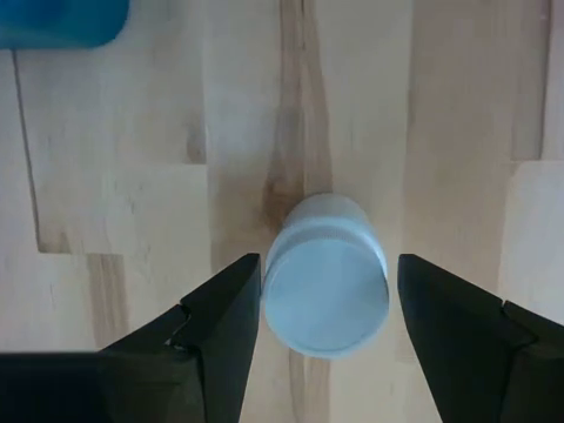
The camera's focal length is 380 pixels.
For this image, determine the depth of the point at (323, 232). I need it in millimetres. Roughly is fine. 107 millimeters.
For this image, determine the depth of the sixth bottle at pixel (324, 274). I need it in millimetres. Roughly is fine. 102 millimeters.
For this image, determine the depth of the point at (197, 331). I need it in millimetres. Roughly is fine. 65 millimeters.
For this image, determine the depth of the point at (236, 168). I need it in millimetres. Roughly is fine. 176 millimeters.
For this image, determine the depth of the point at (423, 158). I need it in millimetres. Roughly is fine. 165 millimeters.
